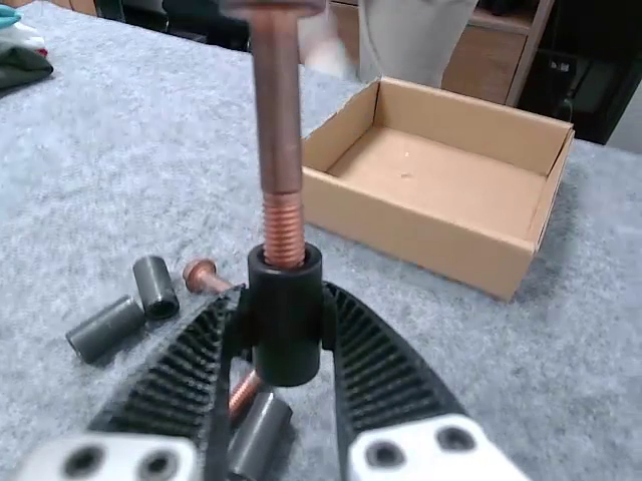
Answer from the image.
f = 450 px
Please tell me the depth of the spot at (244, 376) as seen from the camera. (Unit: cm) 21.7 cm
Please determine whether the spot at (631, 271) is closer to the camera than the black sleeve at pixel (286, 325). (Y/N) N
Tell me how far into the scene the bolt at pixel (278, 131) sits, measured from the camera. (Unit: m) 0.100 m
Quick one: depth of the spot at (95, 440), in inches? 3.0 in
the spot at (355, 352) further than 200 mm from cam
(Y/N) N
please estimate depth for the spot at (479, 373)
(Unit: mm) 223 mm
